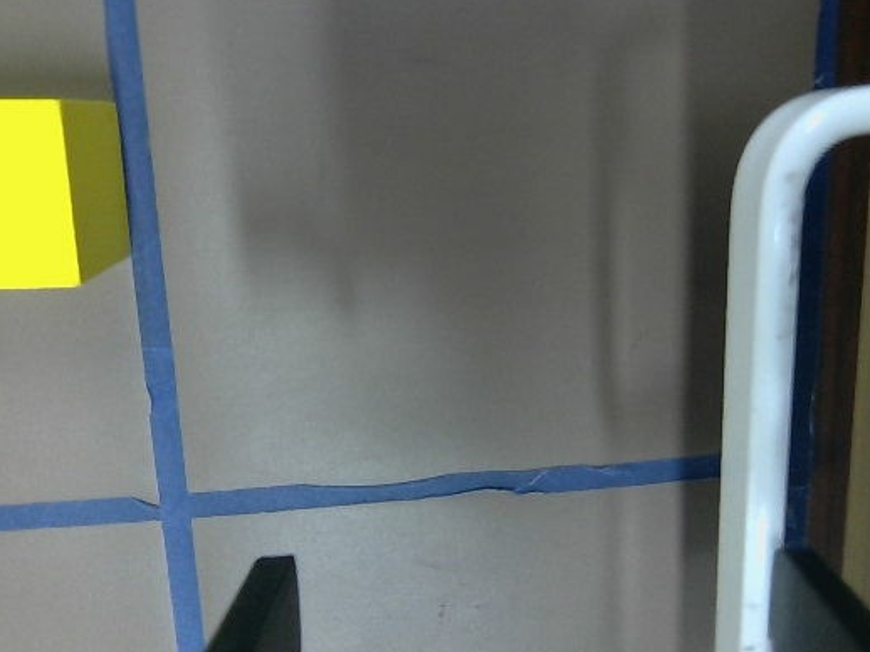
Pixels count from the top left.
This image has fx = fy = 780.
### Facing the same way as the lens, would the white handle be off to your left or right?
right

### If the camera swivels sideways, in which direction, left or right, does the white handle get centred before it is lost?
right

